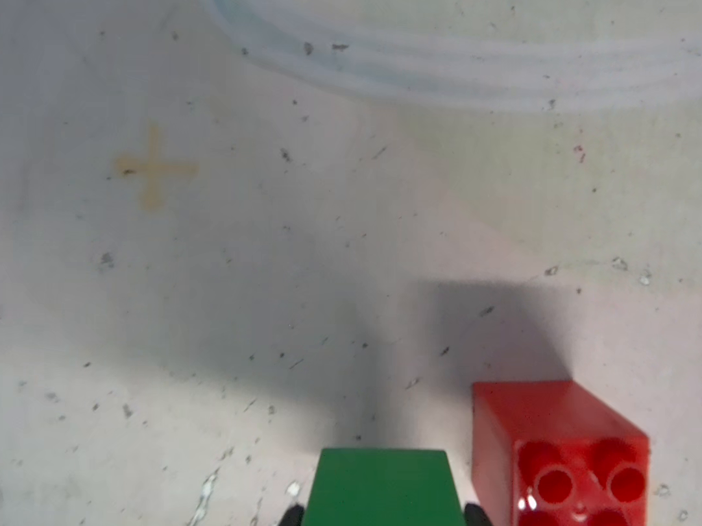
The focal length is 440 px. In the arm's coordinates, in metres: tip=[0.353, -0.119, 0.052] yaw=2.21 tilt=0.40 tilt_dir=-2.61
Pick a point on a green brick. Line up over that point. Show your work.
Green brick: at (385, 520)
Going straight down, the gripper lands at: (383, 511)
Offset right in the picture ≈ 0.000 m
Offset up in the picture ≈ 0.008 m (measured in the arm's xy plane; from this camera angle, the point appears below the landing spot)
Picture right, in the arm's axes = (cos(yaw), sin(yaw)) = (cos(2.21), sin(2.21)) = (-0.597, 0.803)
Picture up, in the arm's axes = (-sin(yaw), cos(yaw)) = (-0.803, -0.597)
Move = offset right · picture right + offset up · picture up = 0.000 · (-0.597, 0.803) + 0.008 · (-0.803, -0.597) = (-0.006, -0.005) m
New position = tip + move = (0.353, -0.119) + (-0.006, -0.005) = (0.347, -0.124) m
Length of the move = √((-0.006)² + (-0.005)²) = 0.008 m
Lined up already (within 0.02 m)? 0.008 < 0.02, so yes
